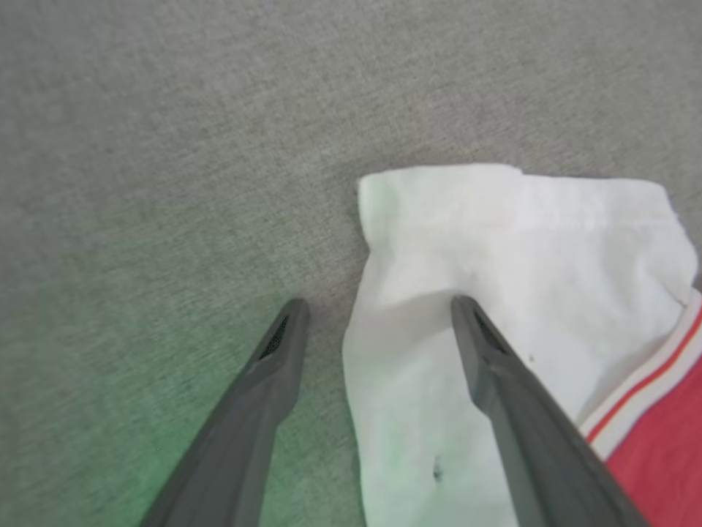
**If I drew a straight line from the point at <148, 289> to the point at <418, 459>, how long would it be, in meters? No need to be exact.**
That's roughly 0.10 m.

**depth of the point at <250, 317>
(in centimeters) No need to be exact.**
12 cm, roughly.

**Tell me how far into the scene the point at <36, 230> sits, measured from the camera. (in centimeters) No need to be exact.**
The camera is 11 cm from the point at <36, 230>.

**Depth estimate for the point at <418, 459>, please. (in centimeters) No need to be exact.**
12 cm, roughly.

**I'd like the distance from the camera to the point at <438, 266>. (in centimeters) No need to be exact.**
Maybe 12 cm.

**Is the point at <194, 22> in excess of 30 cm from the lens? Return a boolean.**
false

